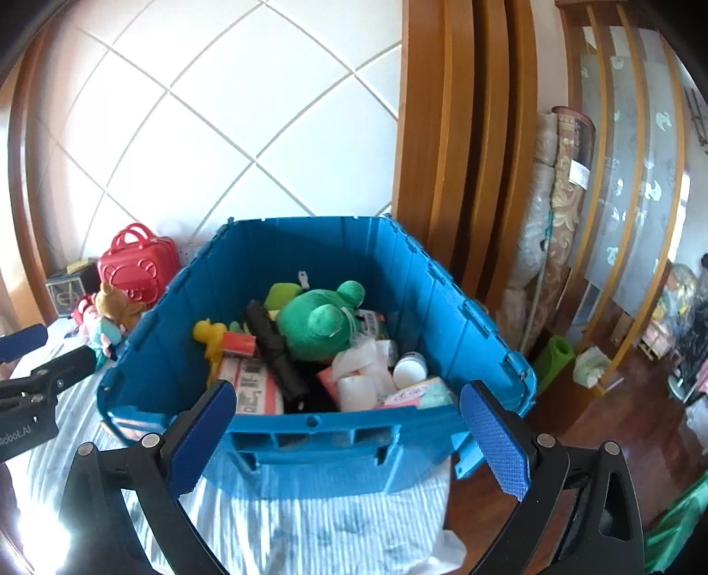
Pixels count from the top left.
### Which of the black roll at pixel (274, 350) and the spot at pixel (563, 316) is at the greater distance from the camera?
spot at pixel (563, 316)

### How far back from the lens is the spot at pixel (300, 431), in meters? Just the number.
0.174

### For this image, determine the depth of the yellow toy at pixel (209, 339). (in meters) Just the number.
0.345

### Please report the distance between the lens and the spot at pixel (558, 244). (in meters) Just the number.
0.849

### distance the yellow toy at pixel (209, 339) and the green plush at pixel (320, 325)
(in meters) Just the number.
0.168

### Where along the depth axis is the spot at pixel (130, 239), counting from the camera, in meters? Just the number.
0.701

